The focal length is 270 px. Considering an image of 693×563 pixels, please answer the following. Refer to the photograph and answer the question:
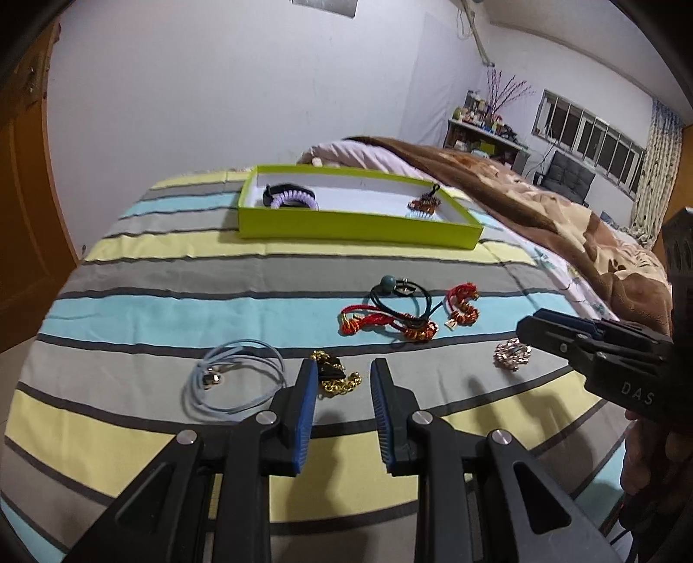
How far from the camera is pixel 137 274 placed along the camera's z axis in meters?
0.183

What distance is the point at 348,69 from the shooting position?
1.078 meters

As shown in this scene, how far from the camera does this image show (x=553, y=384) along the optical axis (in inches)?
6.54

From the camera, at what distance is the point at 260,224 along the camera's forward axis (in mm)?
236

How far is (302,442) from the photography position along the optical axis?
72 millimetres

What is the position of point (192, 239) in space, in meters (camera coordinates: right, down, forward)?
(-0.151, -0.059, 0.234)

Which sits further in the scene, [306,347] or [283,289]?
[283,289]

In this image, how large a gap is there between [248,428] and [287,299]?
131mm

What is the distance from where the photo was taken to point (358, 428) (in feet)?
0.434

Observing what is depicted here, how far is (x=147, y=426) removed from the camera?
10.5 cm

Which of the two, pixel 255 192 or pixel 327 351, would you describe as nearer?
pixel 327 351

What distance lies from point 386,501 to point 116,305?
0.229m

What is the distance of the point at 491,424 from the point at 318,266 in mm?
184

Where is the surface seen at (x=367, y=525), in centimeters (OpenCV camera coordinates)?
(1.2, 10.9, 9.2)

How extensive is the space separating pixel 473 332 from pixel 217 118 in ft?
4.142

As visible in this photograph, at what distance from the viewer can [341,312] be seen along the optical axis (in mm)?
193

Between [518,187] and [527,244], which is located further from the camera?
[518,187]
